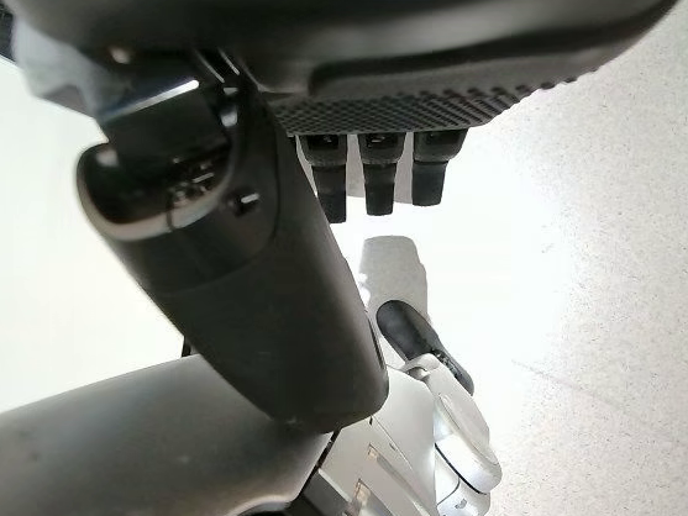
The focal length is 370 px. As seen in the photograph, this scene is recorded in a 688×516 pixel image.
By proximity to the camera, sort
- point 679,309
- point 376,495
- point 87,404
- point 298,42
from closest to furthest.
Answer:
point 298,42 → point 87,404 → point 376,495 → point 679,309

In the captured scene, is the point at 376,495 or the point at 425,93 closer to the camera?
the point at 425,93

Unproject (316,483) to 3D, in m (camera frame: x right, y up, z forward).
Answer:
(-0.008, -0.064, 0.102)

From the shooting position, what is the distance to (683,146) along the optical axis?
1.849ft

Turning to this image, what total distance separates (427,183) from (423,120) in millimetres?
79

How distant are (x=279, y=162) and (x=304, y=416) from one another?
0.060m

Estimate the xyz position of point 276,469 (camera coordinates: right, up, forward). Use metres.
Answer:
(-0.016, -0.051, 0.086)

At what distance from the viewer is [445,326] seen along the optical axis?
615 millimetres

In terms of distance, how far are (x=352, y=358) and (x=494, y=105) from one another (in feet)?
0.207

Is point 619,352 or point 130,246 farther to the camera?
point 619,352

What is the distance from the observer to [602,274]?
57.0 centimetres

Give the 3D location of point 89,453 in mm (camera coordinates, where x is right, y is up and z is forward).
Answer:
(-42, -32, 60)

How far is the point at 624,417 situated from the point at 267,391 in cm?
67.8

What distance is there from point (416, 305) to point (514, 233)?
0.195 metres

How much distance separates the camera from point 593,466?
545mm

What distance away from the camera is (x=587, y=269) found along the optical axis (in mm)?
575

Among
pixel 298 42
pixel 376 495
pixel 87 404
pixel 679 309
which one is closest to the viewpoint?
pixel 298 42

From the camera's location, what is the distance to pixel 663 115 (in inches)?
22.56

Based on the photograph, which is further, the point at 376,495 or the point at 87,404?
the point at 376,495

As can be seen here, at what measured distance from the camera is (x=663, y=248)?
555 mm

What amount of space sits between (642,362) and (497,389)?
0.706ft

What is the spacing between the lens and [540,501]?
557 mm

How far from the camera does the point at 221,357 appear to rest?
0.066 m
